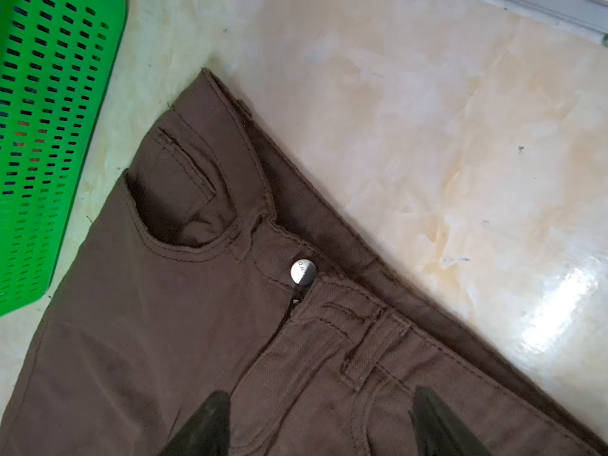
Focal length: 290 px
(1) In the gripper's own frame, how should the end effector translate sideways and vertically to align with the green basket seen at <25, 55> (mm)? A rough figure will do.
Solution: left 182 millimetres and up 110 millimetres
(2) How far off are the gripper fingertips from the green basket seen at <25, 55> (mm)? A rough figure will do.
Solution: 256 millimetres
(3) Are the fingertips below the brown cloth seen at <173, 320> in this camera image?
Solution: yes
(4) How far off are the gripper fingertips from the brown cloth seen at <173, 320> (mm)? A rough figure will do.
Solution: 176 millimetres
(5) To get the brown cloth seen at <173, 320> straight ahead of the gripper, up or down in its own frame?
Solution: down
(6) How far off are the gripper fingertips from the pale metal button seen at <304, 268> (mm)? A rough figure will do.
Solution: 95 millimetres
